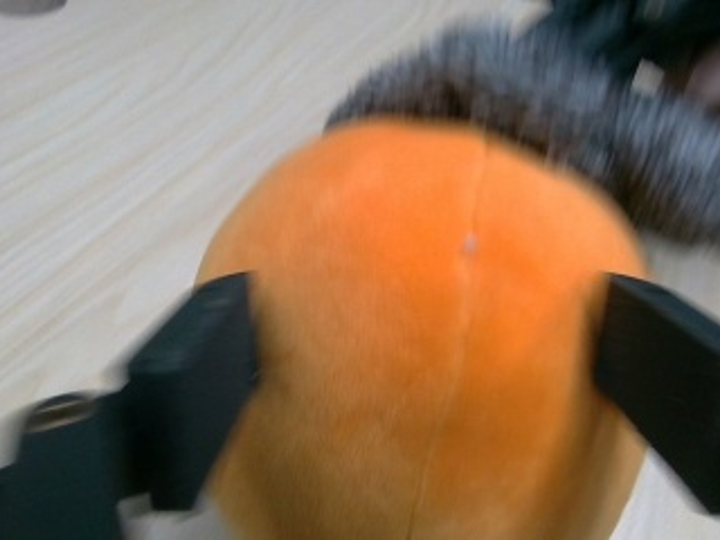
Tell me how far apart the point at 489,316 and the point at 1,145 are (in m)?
0.281

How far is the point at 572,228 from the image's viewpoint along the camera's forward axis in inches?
3.81

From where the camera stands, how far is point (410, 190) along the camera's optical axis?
9.4cm

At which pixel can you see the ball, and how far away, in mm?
(433, 316), 92 mm

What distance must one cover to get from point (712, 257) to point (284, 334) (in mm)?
229

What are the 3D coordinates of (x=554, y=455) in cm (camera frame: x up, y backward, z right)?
(-3.2, -8.2, 3.3)

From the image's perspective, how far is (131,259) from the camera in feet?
0.703

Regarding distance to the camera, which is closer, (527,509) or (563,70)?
(527,509)

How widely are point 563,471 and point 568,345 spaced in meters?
0.022

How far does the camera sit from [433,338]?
92mm

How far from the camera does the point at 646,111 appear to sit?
0.447 feet

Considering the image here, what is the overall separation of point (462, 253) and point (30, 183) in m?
0.237

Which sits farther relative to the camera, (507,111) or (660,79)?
(660,79)

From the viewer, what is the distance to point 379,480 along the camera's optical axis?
0.088m

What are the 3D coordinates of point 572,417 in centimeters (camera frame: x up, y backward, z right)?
(-2.6, -8.4, 3.7)

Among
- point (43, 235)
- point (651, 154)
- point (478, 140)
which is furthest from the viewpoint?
point (43, 235)

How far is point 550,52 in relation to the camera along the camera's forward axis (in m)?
0.126

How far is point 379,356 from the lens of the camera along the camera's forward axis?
0.090 m
